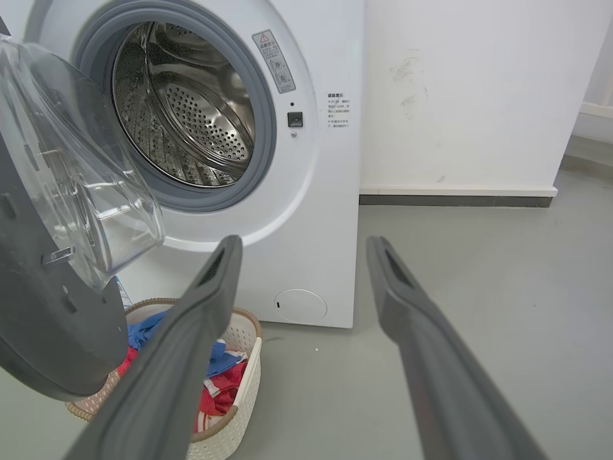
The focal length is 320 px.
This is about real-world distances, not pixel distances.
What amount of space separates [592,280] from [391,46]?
0.81m

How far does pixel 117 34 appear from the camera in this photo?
449mm

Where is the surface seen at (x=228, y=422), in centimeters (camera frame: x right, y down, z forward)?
(-11.0, 27.1, 44.0)

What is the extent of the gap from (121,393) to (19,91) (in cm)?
28.2

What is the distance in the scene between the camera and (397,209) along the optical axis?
1.15 m

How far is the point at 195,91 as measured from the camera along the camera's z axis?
82.1 cm

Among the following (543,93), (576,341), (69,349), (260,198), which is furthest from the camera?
(543,93)

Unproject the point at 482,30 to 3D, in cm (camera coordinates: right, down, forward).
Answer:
(46.6, -53.1, 83.3)

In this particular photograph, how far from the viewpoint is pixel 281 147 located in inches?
19.53

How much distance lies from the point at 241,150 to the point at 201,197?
364 millimetres

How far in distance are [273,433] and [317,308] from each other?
0.789 ft

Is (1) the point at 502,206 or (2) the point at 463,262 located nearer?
(2) the point at 463,262

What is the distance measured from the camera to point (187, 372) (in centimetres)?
6.9

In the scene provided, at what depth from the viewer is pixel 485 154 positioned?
3.352ft

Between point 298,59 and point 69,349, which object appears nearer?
point 69,349

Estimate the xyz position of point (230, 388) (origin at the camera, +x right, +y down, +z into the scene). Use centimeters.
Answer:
(-13.3, 27.4, 54.2)

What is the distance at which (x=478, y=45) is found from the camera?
85.3 centimetres

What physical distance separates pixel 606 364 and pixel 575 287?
0.747ft

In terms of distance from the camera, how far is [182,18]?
0.40 meters

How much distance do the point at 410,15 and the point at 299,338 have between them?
876 mm

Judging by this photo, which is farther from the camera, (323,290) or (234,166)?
(234,166)

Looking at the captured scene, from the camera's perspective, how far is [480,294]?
2.632 feet

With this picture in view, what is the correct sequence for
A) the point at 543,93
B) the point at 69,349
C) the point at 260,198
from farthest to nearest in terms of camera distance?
the point at 543,93
the point at 260,198
the point at 69,349
